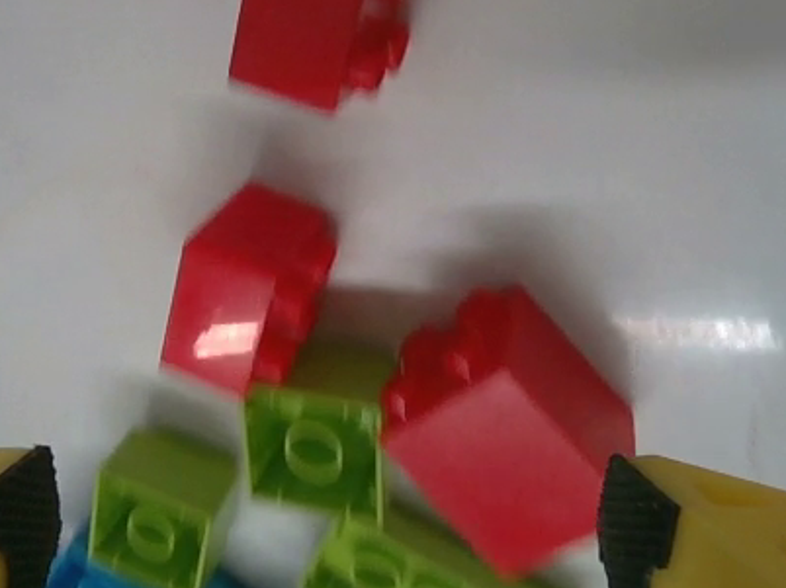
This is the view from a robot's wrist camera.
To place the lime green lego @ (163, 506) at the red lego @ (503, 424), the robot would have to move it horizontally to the right in the image.
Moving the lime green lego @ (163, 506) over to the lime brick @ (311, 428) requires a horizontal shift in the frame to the right.
